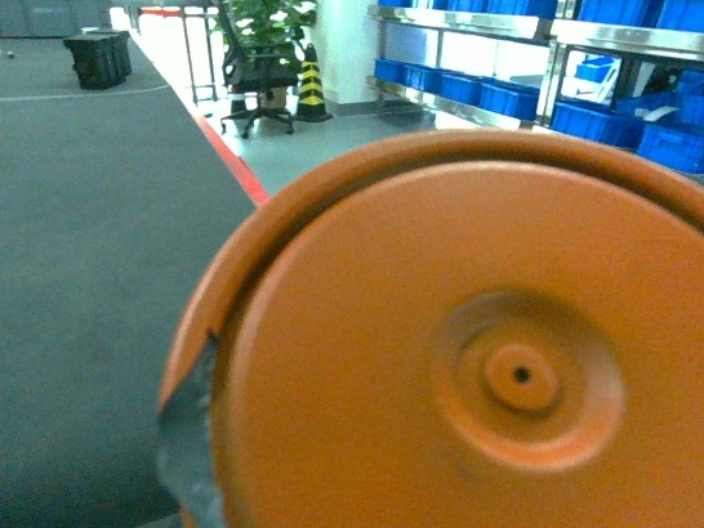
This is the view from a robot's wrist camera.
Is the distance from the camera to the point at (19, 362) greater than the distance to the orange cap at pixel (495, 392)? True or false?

true

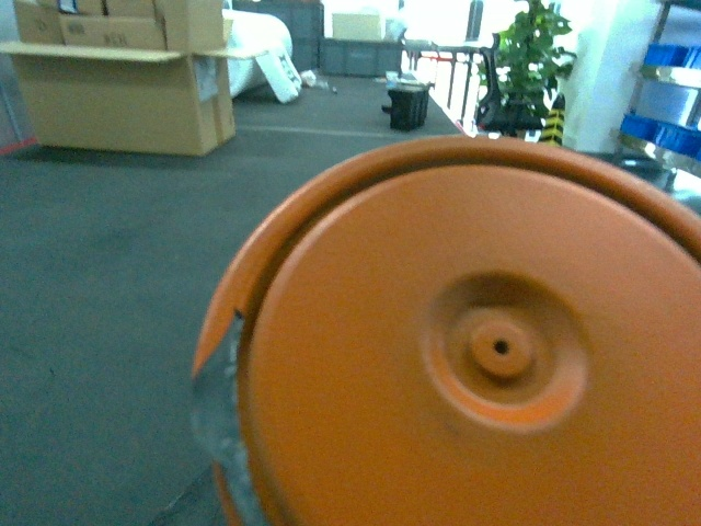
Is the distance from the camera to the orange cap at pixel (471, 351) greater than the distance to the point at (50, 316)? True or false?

false

